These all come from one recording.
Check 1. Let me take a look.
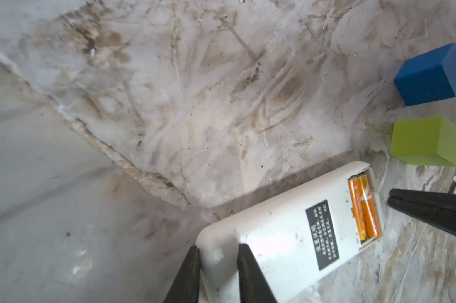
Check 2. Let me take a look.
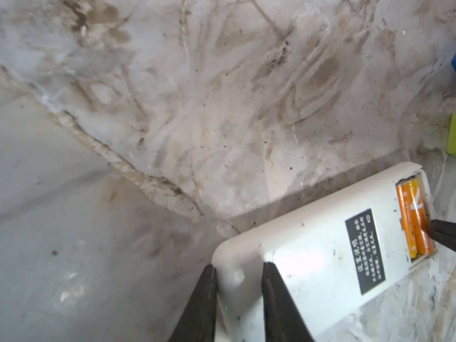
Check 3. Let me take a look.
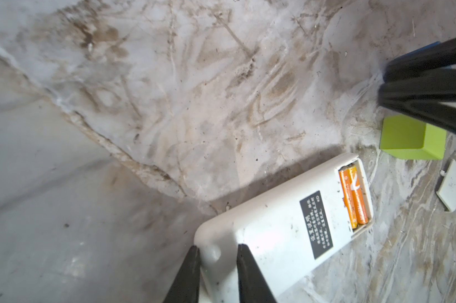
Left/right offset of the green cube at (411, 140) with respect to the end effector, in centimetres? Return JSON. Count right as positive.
{"right_cm": 15.7}
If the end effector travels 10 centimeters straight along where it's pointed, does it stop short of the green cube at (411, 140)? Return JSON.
{"value": false}
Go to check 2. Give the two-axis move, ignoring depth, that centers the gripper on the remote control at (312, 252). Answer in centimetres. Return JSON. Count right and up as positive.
{"right_cm": 3.4, "up_cm": 0.1}
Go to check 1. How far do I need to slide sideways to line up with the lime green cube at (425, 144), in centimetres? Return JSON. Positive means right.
{"right_cm": 16.1}
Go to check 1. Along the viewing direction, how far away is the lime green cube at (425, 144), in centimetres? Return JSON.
{"value_cm": 14.4}
